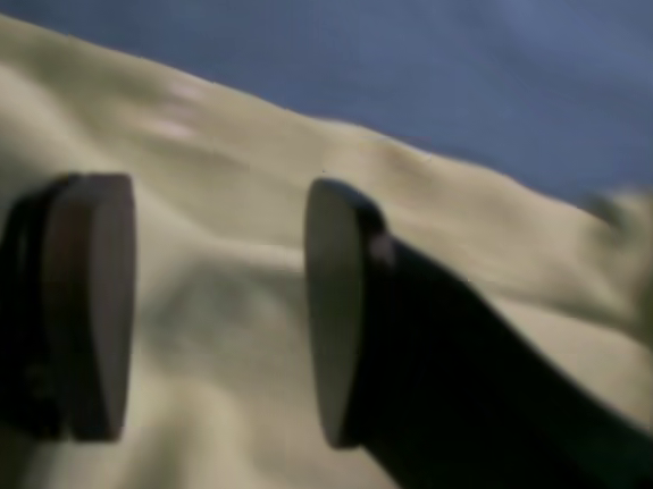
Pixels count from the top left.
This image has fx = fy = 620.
line length the surface at x=270, y=301 to the surface at x=101, y=78: 8.9 centimeters
camera range to the surface at x=426, y=482: 8.4 centimeters
the surface at x=639, y=137 z distance from camera: 25.3 centimeters
depth reading for the surface at x=270, y=301: 17.4 centimeters
